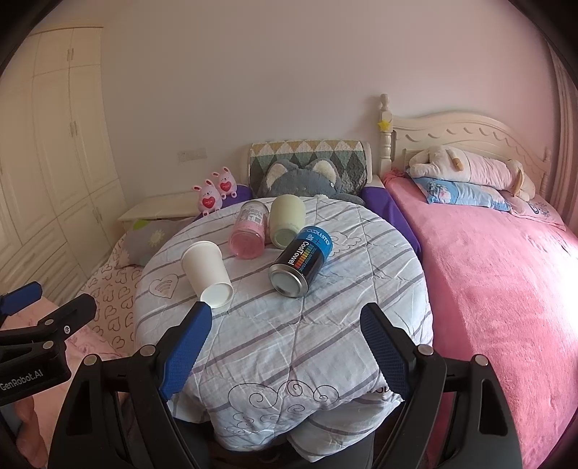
Input: please estimate depth for the point at (130, 215)
[cm]
Output: 143.9
Input: What's the distance from my viewpoint to the point at (275, 80)? [cm]
Output: 107.4
Input: Judge whether the point at (378, 378) lies more than 10 cm away from the camera. True or false?
Output: True
Input: In terms of depth, which comes first from the camera: the point at (318, 327) or the point at (114, 289)?
Output: point at (318, 327)
